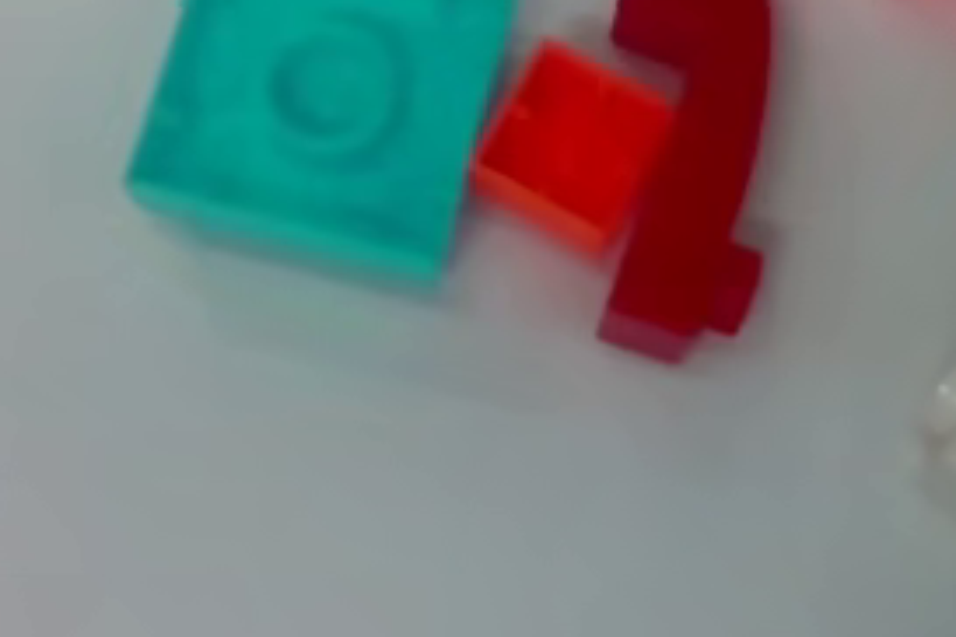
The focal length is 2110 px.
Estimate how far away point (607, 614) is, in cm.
20.5
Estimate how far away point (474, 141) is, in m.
0.209
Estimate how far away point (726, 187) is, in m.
0.207
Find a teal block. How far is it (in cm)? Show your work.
Location: (330, 71)
Endpoints: (168, 51), (479, 135)
Size in pixels = sqrt((479 - 168)**2 + (135 - 51)**2) = 322 px
Real size ~ 3.1 cm
Depth = focal length * real size / size in pixels = 2110 * 3.1 / 322 = 20.3 cm
